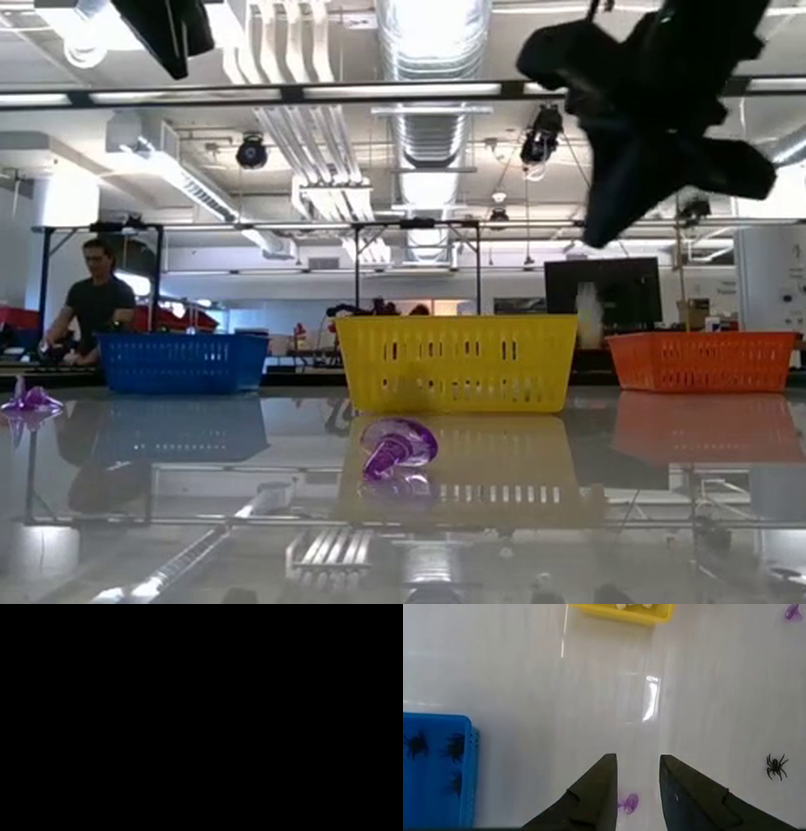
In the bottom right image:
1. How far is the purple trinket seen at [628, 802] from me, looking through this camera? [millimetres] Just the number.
350
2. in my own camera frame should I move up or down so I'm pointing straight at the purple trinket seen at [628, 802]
down
